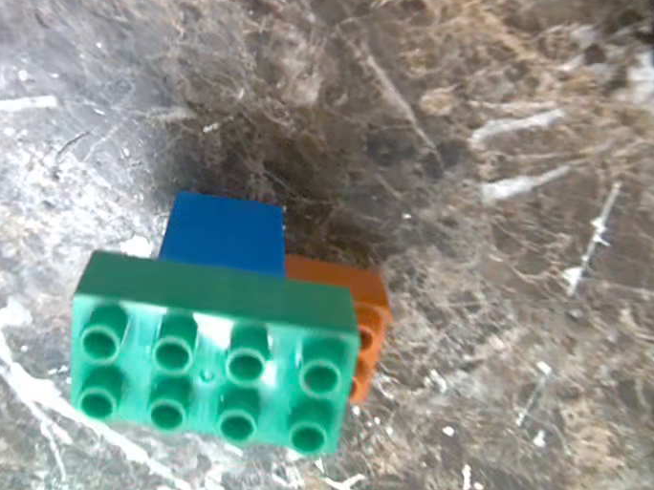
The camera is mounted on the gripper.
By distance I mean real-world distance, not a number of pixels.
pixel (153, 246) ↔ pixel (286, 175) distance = 4.7 centimeters
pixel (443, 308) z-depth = 21.3 centimeters
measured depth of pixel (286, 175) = 18.8 centimeters
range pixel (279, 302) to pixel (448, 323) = 8.3 centimeters
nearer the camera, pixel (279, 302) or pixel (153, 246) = Pixel (279, 302)
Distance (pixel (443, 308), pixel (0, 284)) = 14.2 centimeters
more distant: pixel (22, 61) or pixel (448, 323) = Pixel (448, 323)
